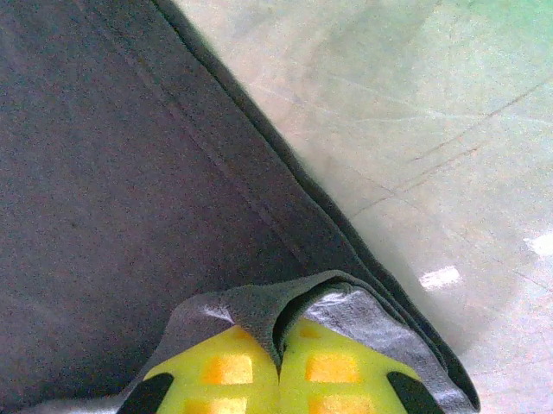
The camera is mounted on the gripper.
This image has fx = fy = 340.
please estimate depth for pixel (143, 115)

around 13.1 centimetres

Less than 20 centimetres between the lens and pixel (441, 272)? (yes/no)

yes

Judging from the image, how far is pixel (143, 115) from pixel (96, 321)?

around 12.6 centimetres

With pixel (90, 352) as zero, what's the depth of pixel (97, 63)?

around -7.5 centimetres

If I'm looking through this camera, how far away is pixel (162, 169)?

around 13.9 centimetres

